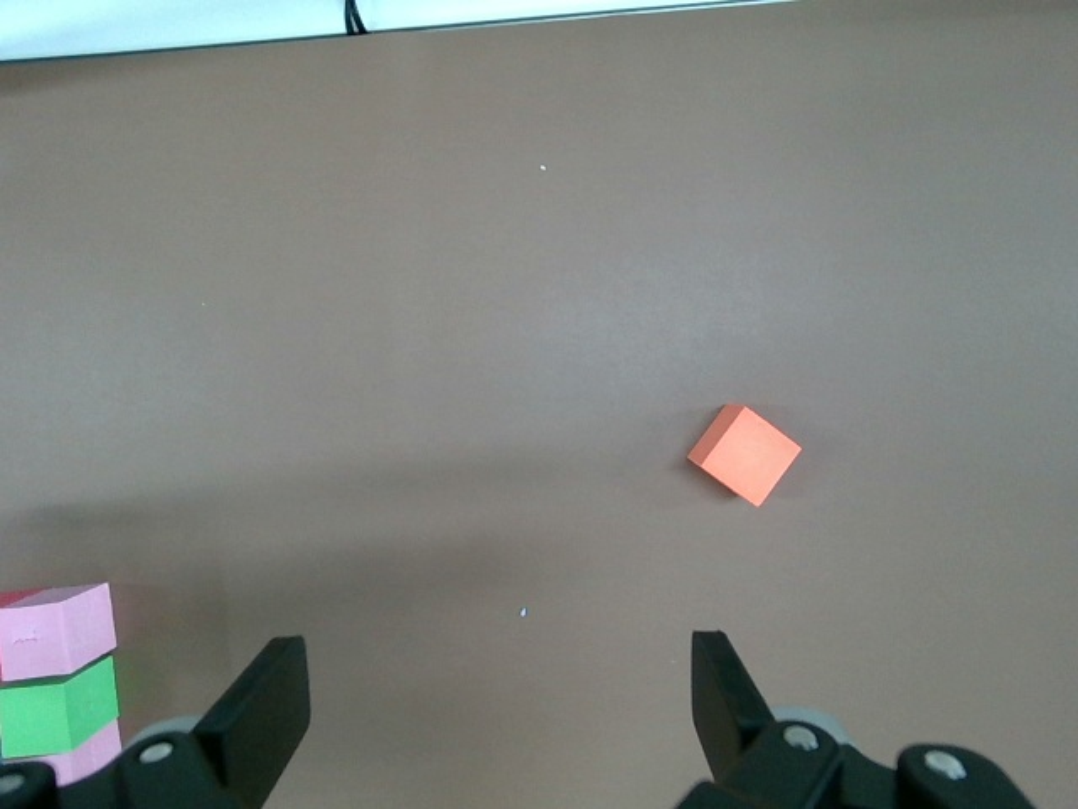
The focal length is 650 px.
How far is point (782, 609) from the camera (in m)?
0.598
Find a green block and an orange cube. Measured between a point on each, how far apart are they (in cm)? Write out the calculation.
Green block: at (51, 715), depth ≈ 54.8 cm
Orange cube: at (743, 450), depth ≈ 53.5 cm
Offset across the image ≈ 62.3 cm
Depth offset = 54.8 - 53.5 = 1.3 cm
Straight-line distance = √(offset across the image² + depth offset²) = √(62.3² + 1.3²) = 62.3 cm
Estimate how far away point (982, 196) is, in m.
0.579
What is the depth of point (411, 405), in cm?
60.0
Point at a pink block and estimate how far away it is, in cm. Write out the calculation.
Position in the image: (54, 631)
Opposite edges: (50, 590), (60, 674)
Apparent size = √((60 - 50)² + (674 - 590)²) = 85 px
Real size ≈ 7.3 cm
Distance = focal length × real size / apparent size = 650 × 7.3 / 85 = 55.8 cm
